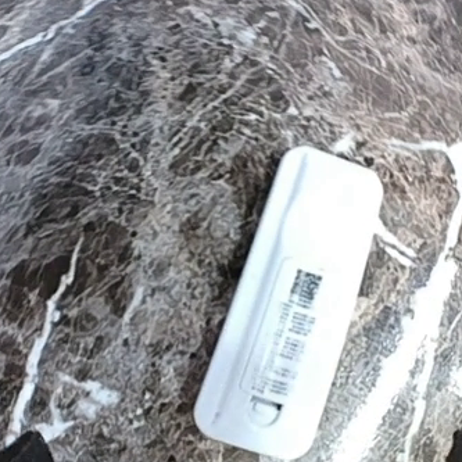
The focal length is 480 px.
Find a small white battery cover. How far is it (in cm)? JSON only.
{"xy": [261, 401], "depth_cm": 17.1}
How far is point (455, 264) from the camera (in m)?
0.218
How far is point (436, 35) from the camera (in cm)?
26.6
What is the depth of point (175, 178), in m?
0.219
